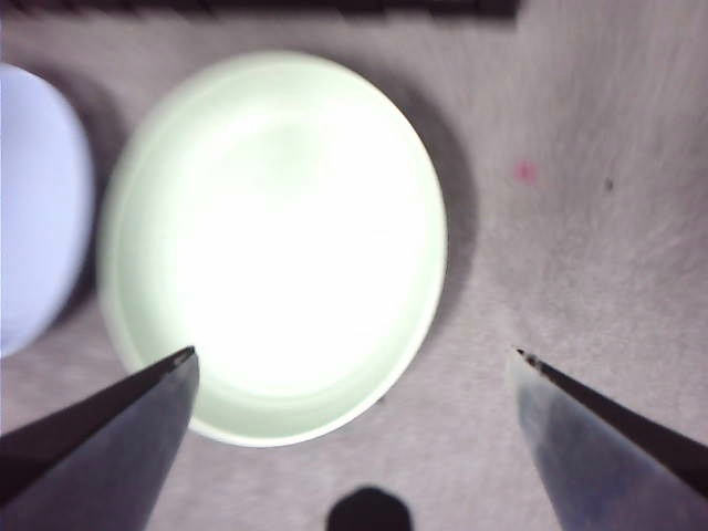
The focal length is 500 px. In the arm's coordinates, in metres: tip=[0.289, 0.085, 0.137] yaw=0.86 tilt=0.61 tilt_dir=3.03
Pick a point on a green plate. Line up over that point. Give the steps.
Green plate: pixel (271, 245)
Where the gripper would land: (448, 346)
Gap right in the image ≈ -0.100 m
Gap up in the image ≈ 0.054 m
Image right, in the arm's axes = (cos(yaw), sin(yaw)) = (cos(0.86), sin(0.86)) = (0.652, 0.758)
Image up, in the arm's axes = (-sin(yaw), cos(yaw)) = (-0.758, 0.652)
Move = gap right · image right + gap up · image up = -0.100 · (0.652, 0.758) + 0.054 · (-0.758, 0.652) = (-0.106, -0.041) m
Target = tip + move = (0.289, 0.085) + (-0.106, -0.041) = (0.183, 0.044) m
Length of the move = √((-0.106)² + (-0.041)²) = 0.114 m
Lined up already (within 0.02 m)? 0.114 ≥ 0.02, so no
